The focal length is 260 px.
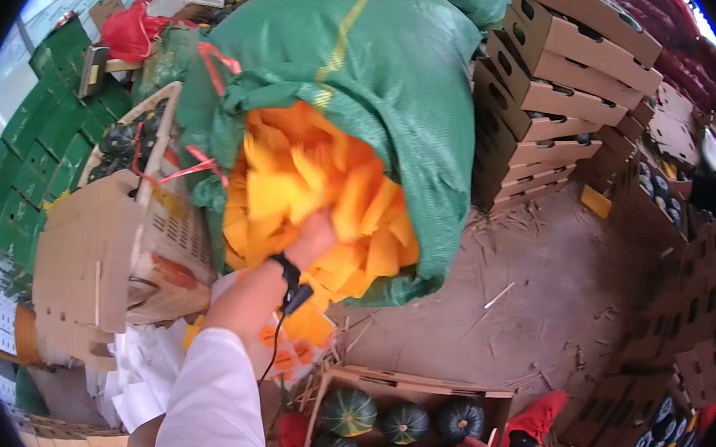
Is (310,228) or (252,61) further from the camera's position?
(310,228)

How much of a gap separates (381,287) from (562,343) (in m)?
0.516

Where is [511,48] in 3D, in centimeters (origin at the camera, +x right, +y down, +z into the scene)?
(30.6, -35.2, 37.1)

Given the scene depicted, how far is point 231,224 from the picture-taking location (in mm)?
522

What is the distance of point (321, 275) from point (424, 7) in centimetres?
77.7

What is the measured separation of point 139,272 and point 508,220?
2.828 feet

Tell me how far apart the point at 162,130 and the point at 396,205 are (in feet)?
1.826

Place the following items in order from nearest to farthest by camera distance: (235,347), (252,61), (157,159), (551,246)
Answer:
(235,347)
(252,61)
(157,159)
(551,246)

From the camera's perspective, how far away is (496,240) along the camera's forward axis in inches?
24.40

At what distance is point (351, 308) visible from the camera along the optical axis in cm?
59.2

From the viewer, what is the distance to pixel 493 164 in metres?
0.540

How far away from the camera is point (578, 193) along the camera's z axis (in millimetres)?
652

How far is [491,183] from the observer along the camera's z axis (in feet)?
1.875

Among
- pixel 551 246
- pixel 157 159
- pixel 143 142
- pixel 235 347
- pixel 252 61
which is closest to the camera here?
pixel 235 347

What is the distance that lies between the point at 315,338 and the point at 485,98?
0.678 m

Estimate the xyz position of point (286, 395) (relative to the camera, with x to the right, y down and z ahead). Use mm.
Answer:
(-173, 415, 518)

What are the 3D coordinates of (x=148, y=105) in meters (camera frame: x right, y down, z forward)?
(-0.697, -0.394, 0.596)

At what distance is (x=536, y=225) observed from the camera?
62.6 centimetres

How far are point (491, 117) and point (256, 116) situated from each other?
49.5cm

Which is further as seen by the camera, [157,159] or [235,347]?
[157,159]

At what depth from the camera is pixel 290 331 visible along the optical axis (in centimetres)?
57.7

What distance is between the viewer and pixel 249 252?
54.6cm

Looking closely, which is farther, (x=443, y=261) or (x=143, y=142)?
(x=143, y=142)
